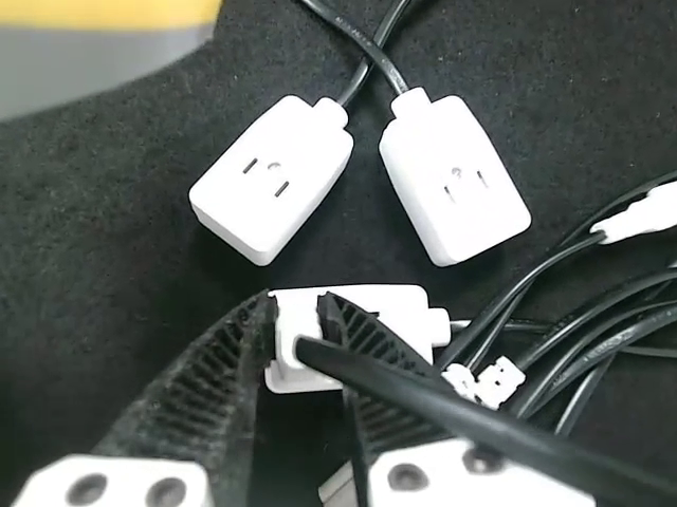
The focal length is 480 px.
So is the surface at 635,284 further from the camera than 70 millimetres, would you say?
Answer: yes
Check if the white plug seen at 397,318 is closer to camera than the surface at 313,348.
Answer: no
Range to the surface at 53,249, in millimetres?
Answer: about 154 millimetres
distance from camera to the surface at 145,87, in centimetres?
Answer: about 16.6 centimetres
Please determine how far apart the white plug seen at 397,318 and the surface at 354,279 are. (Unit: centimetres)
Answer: about 2.6 centimetres
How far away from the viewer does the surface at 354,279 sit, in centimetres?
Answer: about 15.9 centimetres
